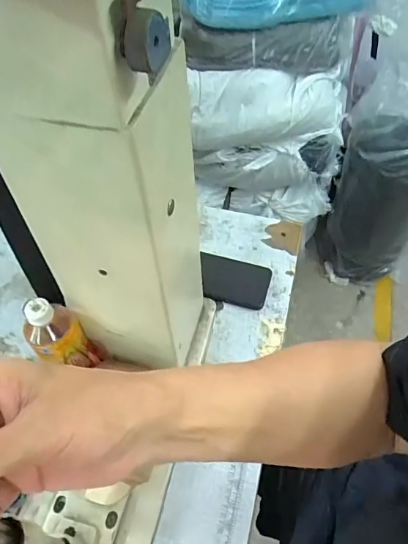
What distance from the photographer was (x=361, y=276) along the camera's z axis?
1.636 metres

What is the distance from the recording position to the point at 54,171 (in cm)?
38.5

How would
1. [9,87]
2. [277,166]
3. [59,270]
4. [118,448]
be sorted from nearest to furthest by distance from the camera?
[118,448], [9,87], [59,270], [277,166]

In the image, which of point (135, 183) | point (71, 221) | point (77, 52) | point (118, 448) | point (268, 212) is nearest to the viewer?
point (118, 448)

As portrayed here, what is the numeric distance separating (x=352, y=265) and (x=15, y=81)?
57.92 inches

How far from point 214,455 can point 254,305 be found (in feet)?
1.568

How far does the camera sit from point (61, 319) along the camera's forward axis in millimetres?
609

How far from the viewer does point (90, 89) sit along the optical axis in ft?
1.010

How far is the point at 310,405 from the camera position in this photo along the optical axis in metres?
0.316

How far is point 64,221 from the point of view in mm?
439

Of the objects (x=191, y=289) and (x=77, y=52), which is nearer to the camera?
(x=77, y=52)

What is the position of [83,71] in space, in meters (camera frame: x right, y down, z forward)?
(-0.080, -0.133, 0.298)

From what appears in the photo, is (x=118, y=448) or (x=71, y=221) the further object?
(x=71, y=221)

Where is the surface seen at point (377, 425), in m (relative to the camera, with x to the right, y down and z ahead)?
(0.132, 0.117, 0.340)

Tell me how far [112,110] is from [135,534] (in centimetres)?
50.5

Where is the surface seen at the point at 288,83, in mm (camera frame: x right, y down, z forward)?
(212, -473, 1127)

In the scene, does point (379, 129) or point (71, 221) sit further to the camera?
point (379, 129)

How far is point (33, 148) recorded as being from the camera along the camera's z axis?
36.7 centimetres

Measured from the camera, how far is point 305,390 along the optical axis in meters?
0.315

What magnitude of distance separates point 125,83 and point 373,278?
4.857 ft

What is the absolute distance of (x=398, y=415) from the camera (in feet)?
1.135

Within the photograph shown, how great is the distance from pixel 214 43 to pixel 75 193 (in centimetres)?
91.2

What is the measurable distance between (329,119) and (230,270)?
64.5cm
